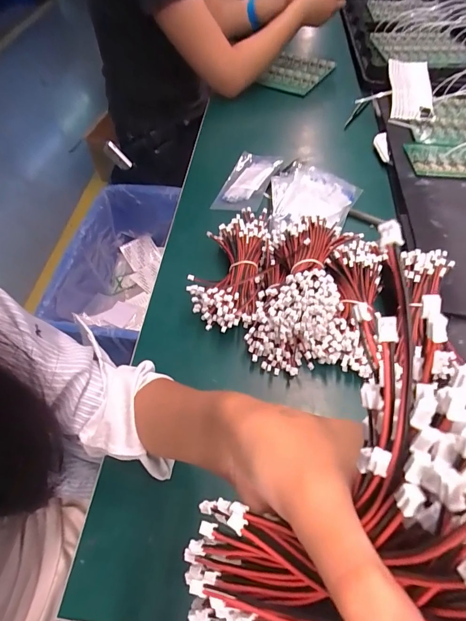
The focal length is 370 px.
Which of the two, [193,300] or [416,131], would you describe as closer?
[193,300]

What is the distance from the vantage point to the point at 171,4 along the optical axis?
0.62 meters

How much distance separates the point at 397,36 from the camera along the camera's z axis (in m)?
0.83

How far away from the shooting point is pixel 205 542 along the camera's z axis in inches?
6.59

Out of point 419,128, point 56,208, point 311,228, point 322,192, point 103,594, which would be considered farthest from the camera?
point 56,208

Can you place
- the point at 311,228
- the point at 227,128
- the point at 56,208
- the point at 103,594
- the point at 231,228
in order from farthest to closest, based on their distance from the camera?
the point at 56,208, the point at 227,128, the point at 231,228, the point at 311,228, the point at 103,594

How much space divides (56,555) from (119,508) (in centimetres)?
10.8

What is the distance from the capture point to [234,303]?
1.419 feet

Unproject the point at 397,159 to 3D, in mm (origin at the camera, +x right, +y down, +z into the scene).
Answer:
(265, -243, 590)

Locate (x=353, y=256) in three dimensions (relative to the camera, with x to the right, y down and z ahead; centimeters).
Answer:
(14.8, -6.7, 44.9)

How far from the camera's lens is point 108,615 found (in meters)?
0.31

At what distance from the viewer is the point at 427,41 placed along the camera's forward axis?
0.83m

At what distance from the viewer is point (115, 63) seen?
0.75 metres

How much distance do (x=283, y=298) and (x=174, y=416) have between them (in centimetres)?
19.7

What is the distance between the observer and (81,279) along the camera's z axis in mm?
761

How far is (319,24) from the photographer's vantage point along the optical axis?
0.76m

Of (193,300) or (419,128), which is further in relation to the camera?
(419,128)

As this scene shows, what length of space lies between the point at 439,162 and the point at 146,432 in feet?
1.90

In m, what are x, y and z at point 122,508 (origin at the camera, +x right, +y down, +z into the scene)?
(-0.108, 0.194, 0.357)

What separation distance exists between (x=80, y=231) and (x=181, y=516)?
0.60 metres

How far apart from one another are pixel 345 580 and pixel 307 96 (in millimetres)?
822

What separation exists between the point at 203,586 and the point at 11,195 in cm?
206.7

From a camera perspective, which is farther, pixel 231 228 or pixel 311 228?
pixel 231 228
